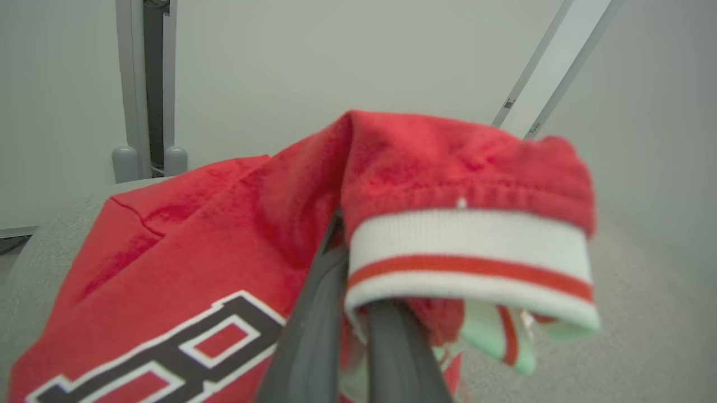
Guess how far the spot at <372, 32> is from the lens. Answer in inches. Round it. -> ~23 in
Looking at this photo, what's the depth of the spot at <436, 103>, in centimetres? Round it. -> ~83 cm
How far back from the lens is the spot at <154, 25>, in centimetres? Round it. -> ~40 cm
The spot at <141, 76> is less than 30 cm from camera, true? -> No
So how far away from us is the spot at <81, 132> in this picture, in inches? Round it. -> ~17 in
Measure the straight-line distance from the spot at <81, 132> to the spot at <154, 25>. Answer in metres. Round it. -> ~0.21 m
